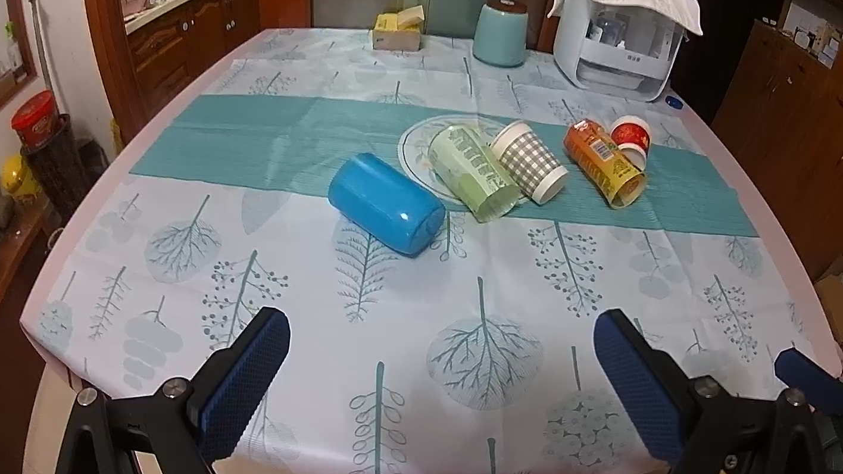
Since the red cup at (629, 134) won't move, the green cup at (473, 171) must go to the right in the image to meet it.
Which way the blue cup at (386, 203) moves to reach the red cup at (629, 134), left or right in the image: right.
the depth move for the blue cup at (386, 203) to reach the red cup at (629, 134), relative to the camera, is farther
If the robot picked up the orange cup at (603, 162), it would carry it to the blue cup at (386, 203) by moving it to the left in the frame.
